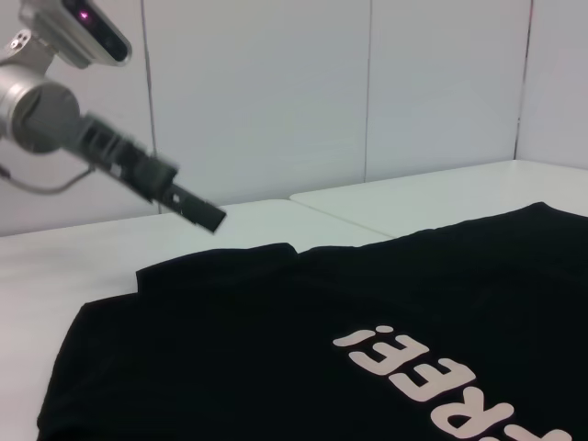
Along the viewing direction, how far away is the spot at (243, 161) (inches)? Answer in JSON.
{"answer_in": 34.9}

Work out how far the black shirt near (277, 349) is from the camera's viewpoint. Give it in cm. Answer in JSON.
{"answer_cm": 41.5}

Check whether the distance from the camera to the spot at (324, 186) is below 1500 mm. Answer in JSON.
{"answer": true}

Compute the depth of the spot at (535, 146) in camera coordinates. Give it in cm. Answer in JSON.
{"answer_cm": 116.3}

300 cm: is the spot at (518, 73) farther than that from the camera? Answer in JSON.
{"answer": false}

